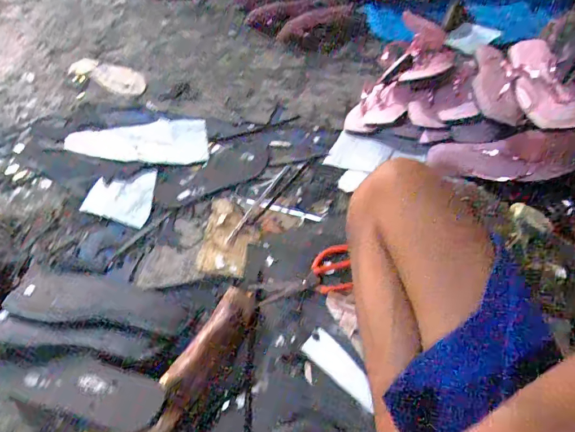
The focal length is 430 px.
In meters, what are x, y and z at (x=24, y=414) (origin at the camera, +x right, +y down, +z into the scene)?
(-0.322, 0.242, 0.522)

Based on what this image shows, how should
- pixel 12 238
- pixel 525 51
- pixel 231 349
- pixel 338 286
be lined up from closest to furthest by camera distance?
pixel 231 349 < pixel 338 286 < pixel 12 238 < pixel 525 51

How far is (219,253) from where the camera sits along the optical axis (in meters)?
0.709

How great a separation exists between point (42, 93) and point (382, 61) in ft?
2.542

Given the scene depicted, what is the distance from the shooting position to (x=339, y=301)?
0.640m

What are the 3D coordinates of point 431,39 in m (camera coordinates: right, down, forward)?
(0.304, -0.372, 0.902)

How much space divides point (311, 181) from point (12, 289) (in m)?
0.533

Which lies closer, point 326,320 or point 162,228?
point 326,320

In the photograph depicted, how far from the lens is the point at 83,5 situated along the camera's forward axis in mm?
1289

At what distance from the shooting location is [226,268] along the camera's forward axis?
687 millimetres

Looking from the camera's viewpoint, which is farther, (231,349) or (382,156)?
(382,156)

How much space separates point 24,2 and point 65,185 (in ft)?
2.624

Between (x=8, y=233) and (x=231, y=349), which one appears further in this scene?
(x=8, y=233)

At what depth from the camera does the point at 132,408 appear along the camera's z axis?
0.517 m

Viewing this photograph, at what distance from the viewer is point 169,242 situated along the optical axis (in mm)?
727

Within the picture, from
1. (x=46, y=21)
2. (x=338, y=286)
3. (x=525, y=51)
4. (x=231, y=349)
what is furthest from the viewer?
(x=46, y=21)

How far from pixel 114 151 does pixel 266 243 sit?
37.0 cm

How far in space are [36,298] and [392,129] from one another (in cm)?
70.7

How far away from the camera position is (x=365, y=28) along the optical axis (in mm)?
827

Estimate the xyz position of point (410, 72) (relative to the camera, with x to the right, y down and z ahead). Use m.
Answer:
(0.247, -0.287, 0.853)

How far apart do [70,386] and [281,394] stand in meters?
0.263

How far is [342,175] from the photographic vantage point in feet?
2.779

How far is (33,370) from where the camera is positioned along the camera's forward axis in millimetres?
545
